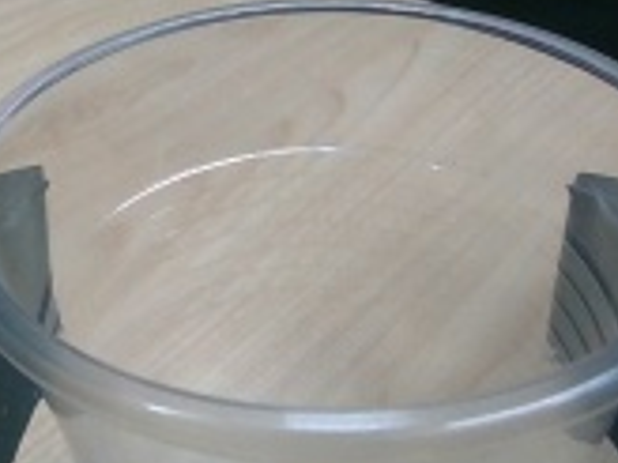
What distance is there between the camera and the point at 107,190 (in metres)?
0.117

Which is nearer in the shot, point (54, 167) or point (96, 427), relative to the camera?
point (96, 427)

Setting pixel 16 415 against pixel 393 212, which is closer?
pixel 16 415

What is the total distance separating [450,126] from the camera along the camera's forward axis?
12.4 cm

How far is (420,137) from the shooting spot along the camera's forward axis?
12.9 centimetres

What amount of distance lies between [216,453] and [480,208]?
2.99 inches

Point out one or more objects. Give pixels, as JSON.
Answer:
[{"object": "single clear plastic cup", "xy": [337, 374]}]

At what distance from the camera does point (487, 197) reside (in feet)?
0.417

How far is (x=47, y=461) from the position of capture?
0.181 m

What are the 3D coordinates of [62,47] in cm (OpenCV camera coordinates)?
(-10.3, -7.7, 32.9)

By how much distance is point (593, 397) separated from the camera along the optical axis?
0.066 meters

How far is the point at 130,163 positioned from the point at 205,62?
0.019m

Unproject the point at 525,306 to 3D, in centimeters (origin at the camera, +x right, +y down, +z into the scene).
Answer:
(3.2, 1.1, 12.8)

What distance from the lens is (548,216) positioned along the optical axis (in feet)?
0.380

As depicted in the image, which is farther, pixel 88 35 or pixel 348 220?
pixel 88 35

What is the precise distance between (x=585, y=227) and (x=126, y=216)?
0.212 feet

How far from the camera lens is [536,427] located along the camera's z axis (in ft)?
0.214
